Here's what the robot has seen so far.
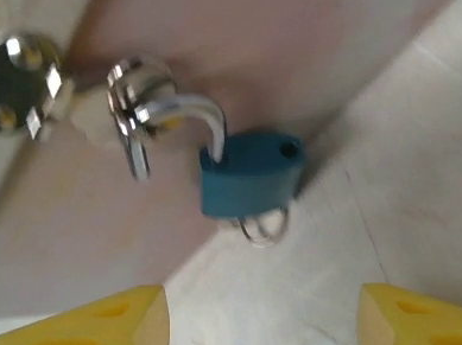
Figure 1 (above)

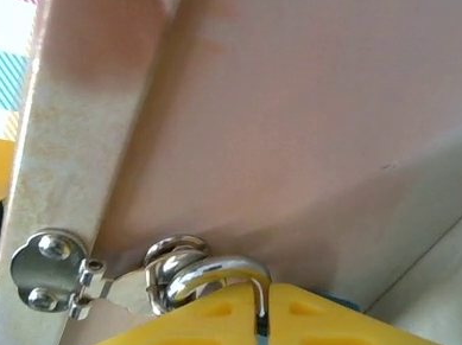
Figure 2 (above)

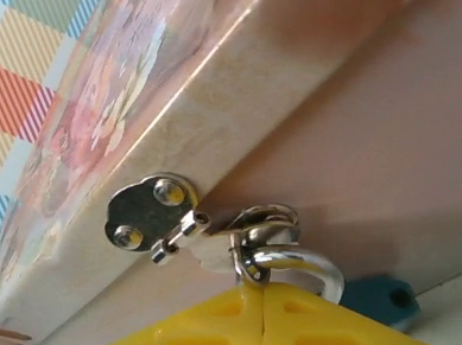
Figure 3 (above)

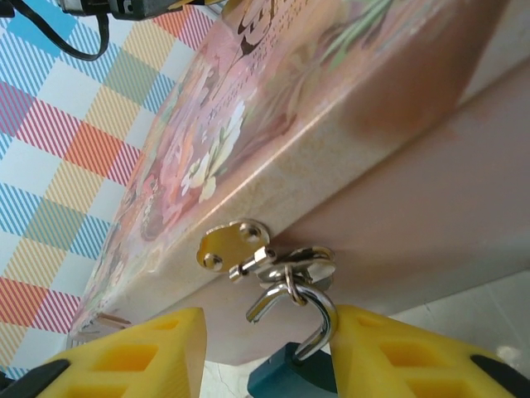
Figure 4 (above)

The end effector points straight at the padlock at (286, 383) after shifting 0.2 in to the right and 0.6 in down.
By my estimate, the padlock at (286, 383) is 3.6 in from the camera.
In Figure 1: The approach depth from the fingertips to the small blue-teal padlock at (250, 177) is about 1.1 in.
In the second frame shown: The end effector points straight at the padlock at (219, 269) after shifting 0.3 in to the left and 0.3 in up.
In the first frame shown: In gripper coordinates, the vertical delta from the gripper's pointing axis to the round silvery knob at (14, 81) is 1.8 in up.
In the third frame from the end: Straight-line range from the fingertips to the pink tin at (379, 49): 2.2 in.
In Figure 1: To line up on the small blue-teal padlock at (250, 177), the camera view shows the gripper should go up.
